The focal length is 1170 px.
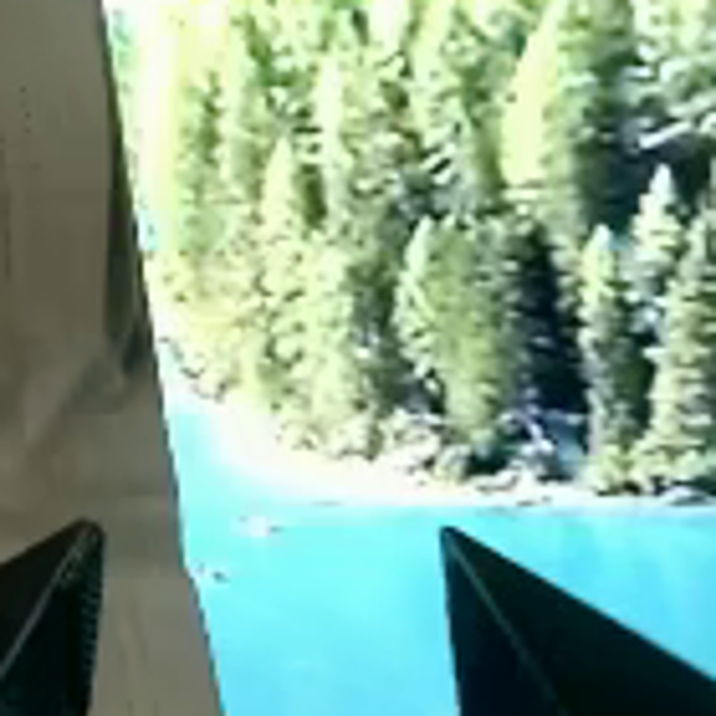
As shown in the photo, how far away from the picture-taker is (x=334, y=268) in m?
0.251

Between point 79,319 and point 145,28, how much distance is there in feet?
0.210

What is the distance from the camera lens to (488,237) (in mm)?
249

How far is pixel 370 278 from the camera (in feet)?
0.826

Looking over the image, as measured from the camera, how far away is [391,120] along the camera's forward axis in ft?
0.782

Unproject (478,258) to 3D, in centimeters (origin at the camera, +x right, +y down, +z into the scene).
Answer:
(2.5, -2.1, 25.1)

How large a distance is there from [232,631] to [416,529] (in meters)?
0.053

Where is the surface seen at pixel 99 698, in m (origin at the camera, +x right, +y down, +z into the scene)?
(-0.066, 0.088, 0.294)

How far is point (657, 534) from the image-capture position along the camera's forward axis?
0.282m

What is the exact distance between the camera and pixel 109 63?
0.754 feet

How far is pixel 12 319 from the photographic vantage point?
0.822 feet

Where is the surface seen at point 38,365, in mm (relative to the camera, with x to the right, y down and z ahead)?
(-71, 2, 255)

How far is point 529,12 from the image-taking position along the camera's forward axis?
232 millimetres

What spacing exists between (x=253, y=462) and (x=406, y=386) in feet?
0.130

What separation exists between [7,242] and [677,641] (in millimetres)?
187

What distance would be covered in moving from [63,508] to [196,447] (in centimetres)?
3.6

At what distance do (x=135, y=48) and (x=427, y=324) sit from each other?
8.4 centimetres

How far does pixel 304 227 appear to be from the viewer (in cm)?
24.6
